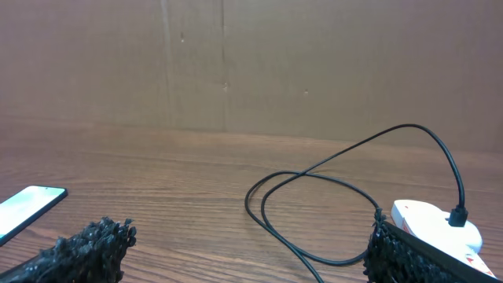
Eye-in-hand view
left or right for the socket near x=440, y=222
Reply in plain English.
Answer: Relative to the end effector, the socket near x=440, y=222 falls on the right.
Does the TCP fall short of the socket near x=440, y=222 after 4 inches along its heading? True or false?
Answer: true
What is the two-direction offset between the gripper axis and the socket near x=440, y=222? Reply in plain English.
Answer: In gripper coordinates, pointing the fingers straight at the socket near x=440, y=222 calls for a shift of 8.3 inches to the right and 5.0 inches down.
